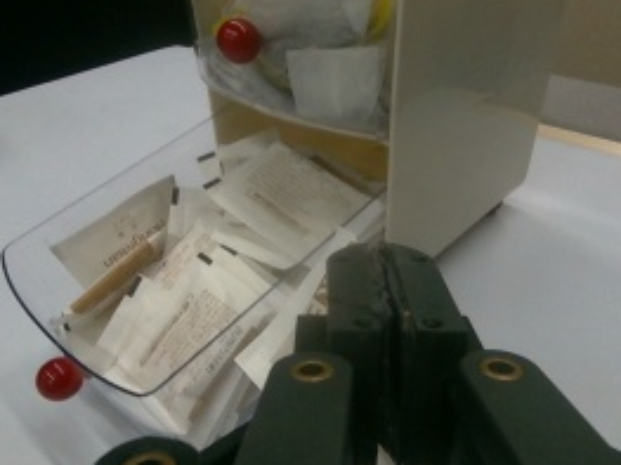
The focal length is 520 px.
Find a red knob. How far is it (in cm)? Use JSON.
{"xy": [57, 374], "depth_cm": 19.9}
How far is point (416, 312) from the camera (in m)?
0.080
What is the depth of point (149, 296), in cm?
22.3
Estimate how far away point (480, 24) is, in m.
0.215
